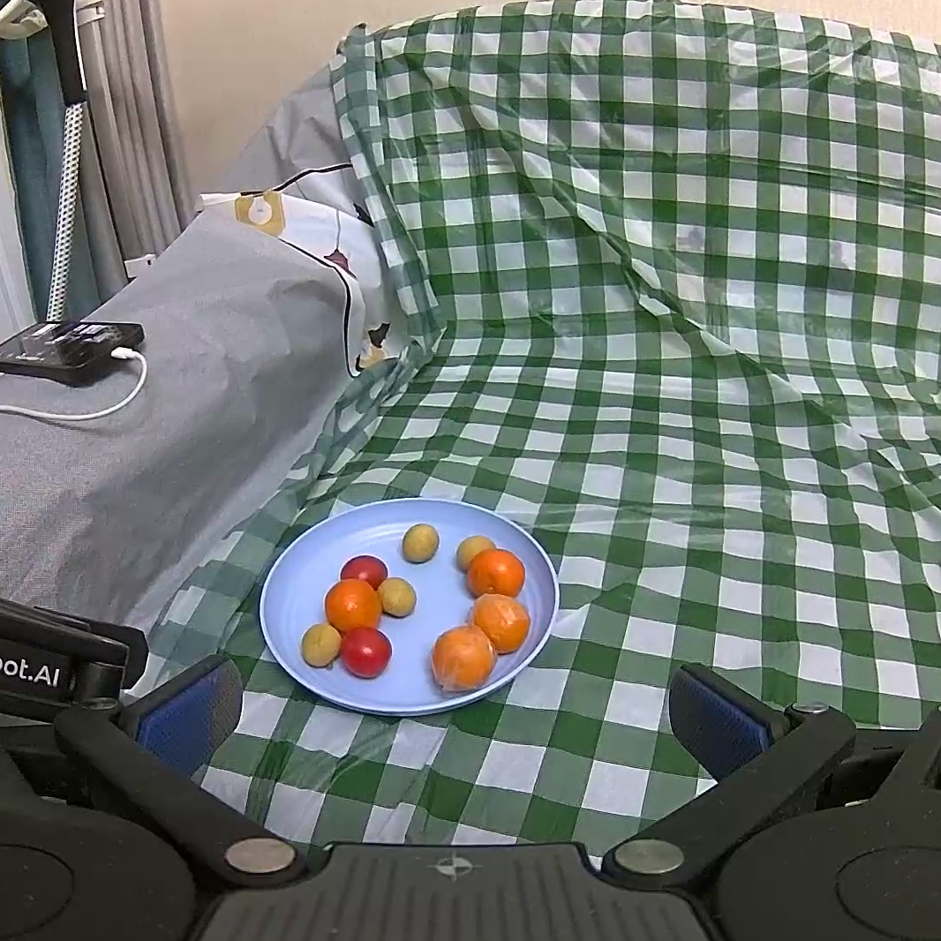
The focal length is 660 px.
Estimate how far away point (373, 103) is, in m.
0.665
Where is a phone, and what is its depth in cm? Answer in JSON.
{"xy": [56, 350], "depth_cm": 43.8}
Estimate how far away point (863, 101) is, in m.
0.527
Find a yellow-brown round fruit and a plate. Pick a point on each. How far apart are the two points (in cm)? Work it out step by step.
Yellow-brown round fruit: pixel (419, 545), depth ≈ 47.9 cm
Plate: pixel (292, 597), depth ≈ 44.4 cm
Gap across the image ≈ 9.3 cm
Depth gap = 47.9 - 44.4 = 3.5 cm
Total distance = sqrt(gap across the image^2 + depth gap^2) = sqrt(9.3^2 + 3.5^2) = 9.9 cm
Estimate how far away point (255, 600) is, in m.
0.432
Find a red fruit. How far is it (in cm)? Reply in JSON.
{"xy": [365, 649], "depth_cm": 39.4}
